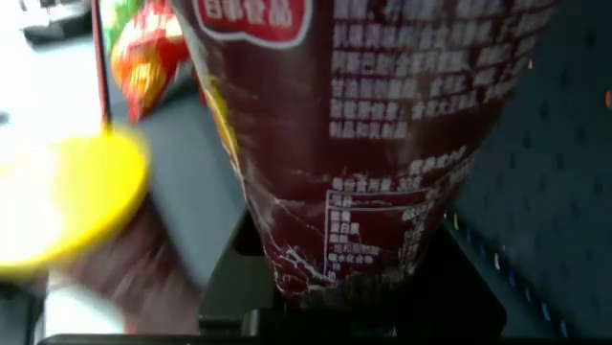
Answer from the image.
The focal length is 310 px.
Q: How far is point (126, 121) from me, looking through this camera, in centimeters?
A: 49.1 centimeters
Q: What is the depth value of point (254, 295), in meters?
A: 0.076 meters
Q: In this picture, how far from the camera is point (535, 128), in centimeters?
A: 21.7 centimeters
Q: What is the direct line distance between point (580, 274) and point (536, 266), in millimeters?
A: 30 millimeters
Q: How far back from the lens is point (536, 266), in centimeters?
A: 24.7 centimeters
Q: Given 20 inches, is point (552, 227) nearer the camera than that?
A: Yes
